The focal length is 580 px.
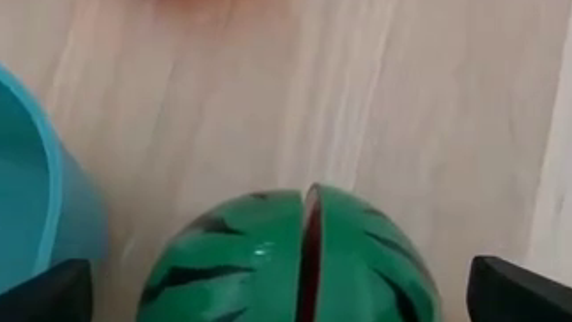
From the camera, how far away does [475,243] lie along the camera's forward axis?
15.5 cm

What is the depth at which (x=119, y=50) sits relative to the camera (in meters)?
0.167

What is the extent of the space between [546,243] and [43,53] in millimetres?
150

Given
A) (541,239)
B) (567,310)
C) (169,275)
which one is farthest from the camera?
(541,239)

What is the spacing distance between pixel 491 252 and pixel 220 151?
0.077 m

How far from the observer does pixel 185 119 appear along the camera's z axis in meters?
0.163

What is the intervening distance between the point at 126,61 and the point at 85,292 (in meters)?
0.088

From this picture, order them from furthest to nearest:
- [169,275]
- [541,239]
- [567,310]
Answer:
1. [541,239]
2. [169,275]
3. [567,310]

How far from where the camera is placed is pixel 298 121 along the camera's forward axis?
162 millimetres

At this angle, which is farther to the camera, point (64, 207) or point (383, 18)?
point (383, 18)

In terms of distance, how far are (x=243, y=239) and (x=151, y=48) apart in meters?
0.086

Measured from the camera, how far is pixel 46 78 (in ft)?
0.543

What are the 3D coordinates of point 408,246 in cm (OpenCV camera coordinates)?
(2.3, 1.7, 11.5)

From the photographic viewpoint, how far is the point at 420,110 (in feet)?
0.535

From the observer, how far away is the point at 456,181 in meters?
0.159

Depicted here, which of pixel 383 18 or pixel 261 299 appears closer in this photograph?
pixel 261 299

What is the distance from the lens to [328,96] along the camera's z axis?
6.46 inches

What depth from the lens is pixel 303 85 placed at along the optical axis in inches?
6.48

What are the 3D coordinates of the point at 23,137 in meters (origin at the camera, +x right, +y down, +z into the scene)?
(-0.068, -0.006, 0.143)

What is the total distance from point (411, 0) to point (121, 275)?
11.3 centimetres

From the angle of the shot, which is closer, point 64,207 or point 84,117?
point 64,207

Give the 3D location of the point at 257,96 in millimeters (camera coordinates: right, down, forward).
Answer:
(-9, -18, 164)
